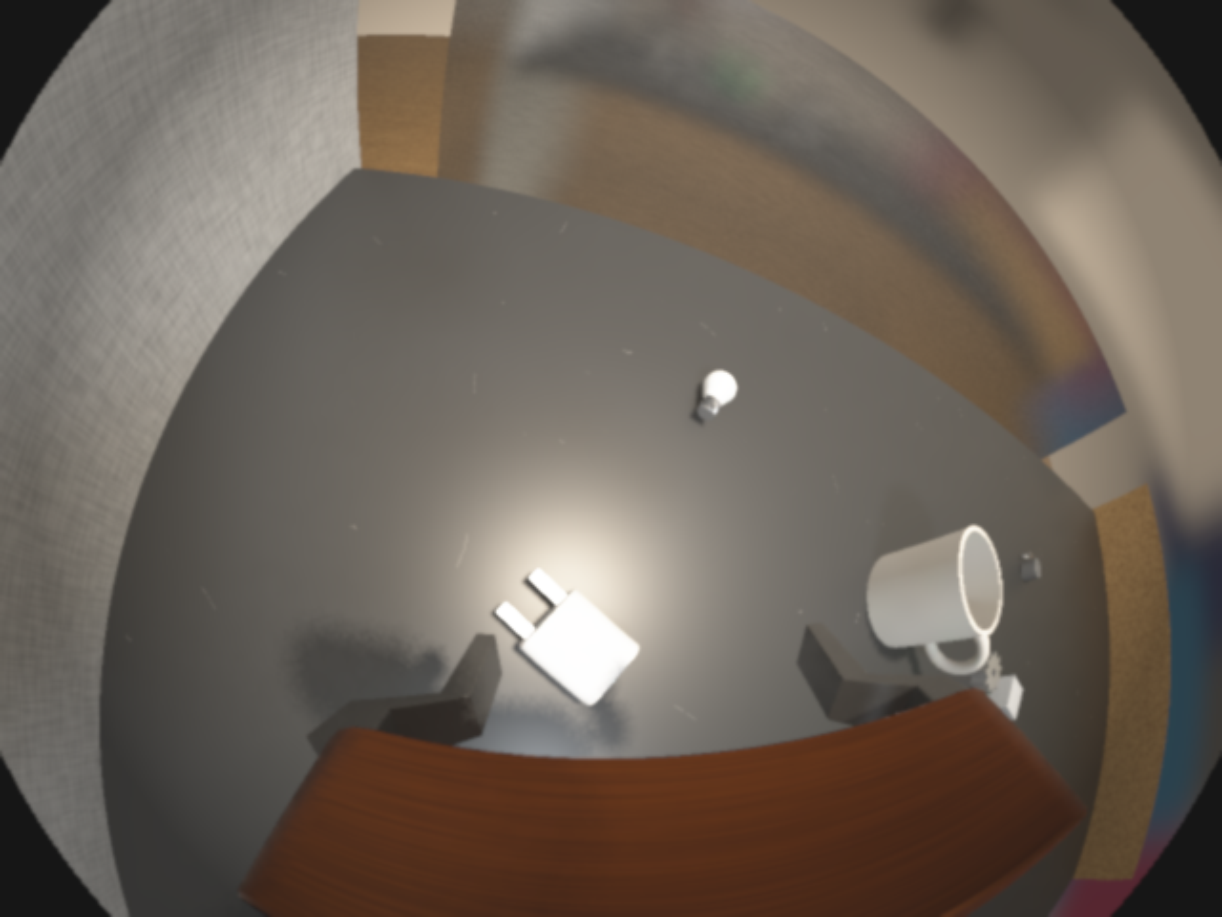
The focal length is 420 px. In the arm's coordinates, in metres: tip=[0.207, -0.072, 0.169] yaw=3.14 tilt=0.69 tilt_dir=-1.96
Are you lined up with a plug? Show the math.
Plug: at (573, 642)
Going straight down, the gripper lands at: (576, 646)
Error right in the image ≈ -0.001 m
Error up in the image ≈ 0.001 m
Image right, in the arm's axes = (cos(yaw), sin(yaw)) = (cos(3.14), sin(3.14)) = (-1.000, 0.002)
Image up, in the arm's axes = (-sin(yaw), cos(yaw)) = (-0.002, -1.000)
Move = error right × image right + error up × image up = -0.001 × (-1.000, 0.002) + 0.001 × (-0.002, -1.000) = (0.001, -0.001) m
Goal = tip + move = (0.207, -0.072) + (0.001, -0.001) = (0.208, -0.073) m
Distance to move = √(0.001² + (-0.001)²) = 0.001 m
Lined up (within 0.02 m)? 0.001 < 0.02, so yes
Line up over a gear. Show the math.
Gear: at (988, 675)
Going straight down, the gripper lands at: (576, 646)
Error right in the image ≈ 0.384 m
Error up in the image ≈ -0.086 m
Image right, in the arm's axes = (cos(yaw), sin(yaw)) = (cos(3.14), sin(3.14)) = (-1.000, 0.002)
Image up, in the arm's axes = (-sin(yaw), cos(yaw)) = (-0.002, -1.000)
Move = error right × image right + error up × image up = 0.384 × (-1.000, 0.002) + (-0.086) × (-0.002, -1.000) = (-0.384, 0.087) m
Goal = tip + move = (0.207, -0.072) + (-0.384, 0.087) = (-0.177, 0.015) m
Distance to move = √((-0.384)² + 0.087²) = 0.394 m
Lined up already (within 0.02 m)? 0.394 ≥ 0.02, so no
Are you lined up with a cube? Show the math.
Cube: at (1007, 696)
Going straight down, the gripper lands at: (576, 646)
Error right in the image ≈ 0.408 m
Error up in the image ≈ -0.116 m
Image right, in the arm's axes = (cos(yaw), sin(yaw)) = (cos(3.14), sin(3.14)) = (-1.000, 0.002)
Image up, in the arm's axes = (-sin(yaw), cos(yaw)) = (-0.002, -1.000)
Move = error right × image right + error up × image up = 0.408 × (-1.000, 0.002) + (-0.116) × (-0.002, -1.000) = (-0.408, 0.117) m
Goal = tip + move = (0.207, -0.072) + (-0.408, 0.117) = (-0.201, 0.045) m
Distance to move = √((-0.408)² + 0.117²) = 0.424 m
Lined up (within 0.02 m)? 0.424 ≥ 0.02, so no
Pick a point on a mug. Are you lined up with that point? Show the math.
Mug: at (934, 600)
Going straight down, the gripper lands at: (576, 646)
Error right in the image ≈ 0.215 m
Error up in the image ≈ 0.002 m
Image right, in the arm's axes = (cos(yaw), sin(yaw)) = (cos(3.14), sin(3.14)) = (-1.000, 0.002)
Image up, in the arm's axes = (-sin(yaw), cos(yaw)) = (-0.002, -1.000)
Move = error right × image right + error up × image up = 0.215 × (-1.000, 0.002) + 0.002 × (-0.002, -1.000) = (-0.215, -0.002) m
Goal = tip + move = (0.207, -0.072) + (-0.215, -0.002) = (-0.008, -0.074) m
Distance to move = √((-0.215)² + (-0.002)²) = 0.215 m
Lined up (within 0.02 m)? 0.215 ≥ 0.02, so no
